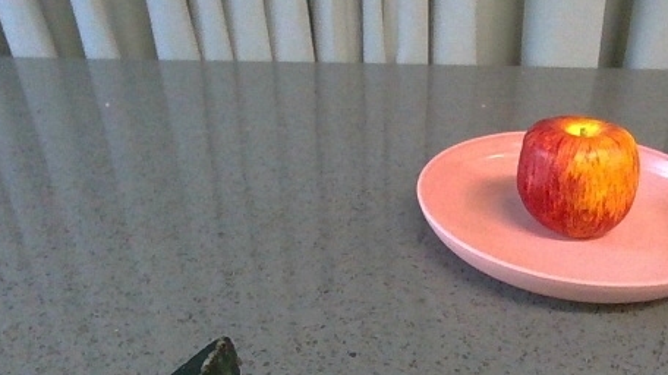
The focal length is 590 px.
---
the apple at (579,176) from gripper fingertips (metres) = 0.234
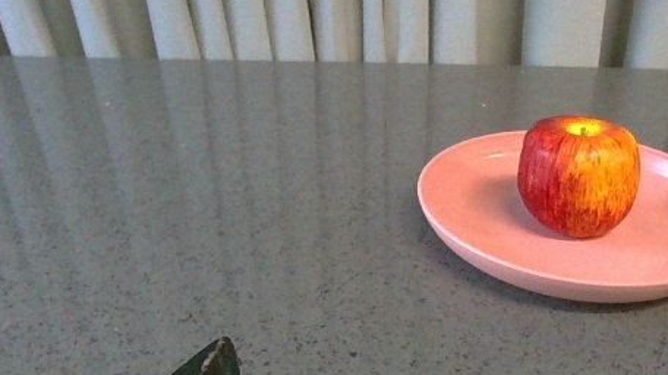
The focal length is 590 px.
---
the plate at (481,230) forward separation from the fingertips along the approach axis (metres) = 0.227
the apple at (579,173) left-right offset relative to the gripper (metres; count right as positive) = 0.076
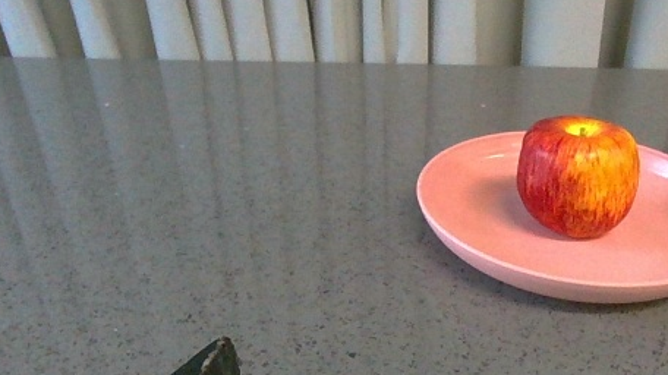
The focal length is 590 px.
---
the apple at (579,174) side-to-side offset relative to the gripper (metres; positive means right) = 0.077
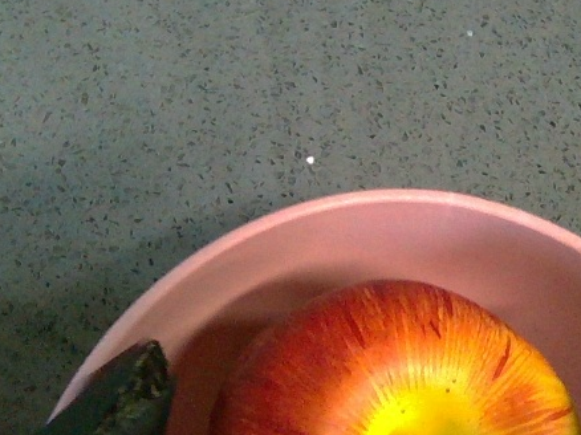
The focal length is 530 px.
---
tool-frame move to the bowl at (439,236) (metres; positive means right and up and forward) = [0.015, 0.011, 0.023]
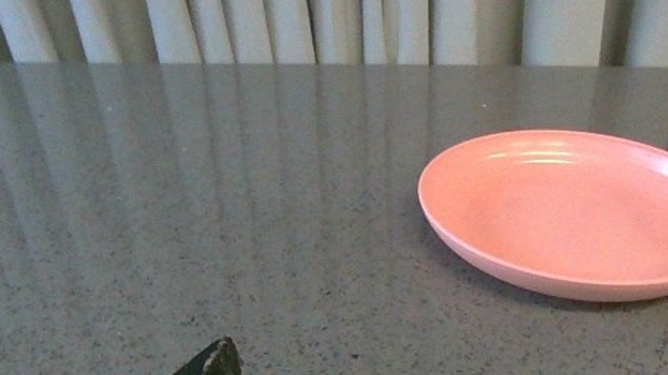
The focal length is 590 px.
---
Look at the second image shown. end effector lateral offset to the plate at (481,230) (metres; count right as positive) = 0.027
